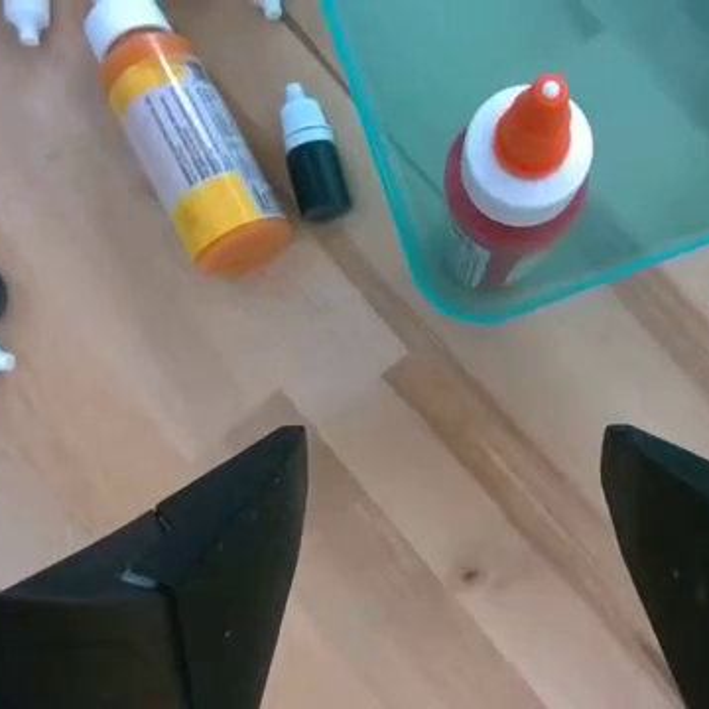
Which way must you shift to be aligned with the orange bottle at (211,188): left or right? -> Left.
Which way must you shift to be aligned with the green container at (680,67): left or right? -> Right.
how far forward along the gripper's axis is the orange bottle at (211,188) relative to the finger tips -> Roughly 0.11 meters.
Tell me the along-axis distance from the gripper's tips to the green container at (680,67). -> Roughly 0.16 meters.
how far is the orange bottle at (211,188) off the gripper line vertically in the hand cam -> 0.03 meters up.
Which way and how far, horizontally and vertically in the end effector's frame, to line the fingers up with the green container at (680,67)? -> 0.09 meters right, then 0.07 meters up.
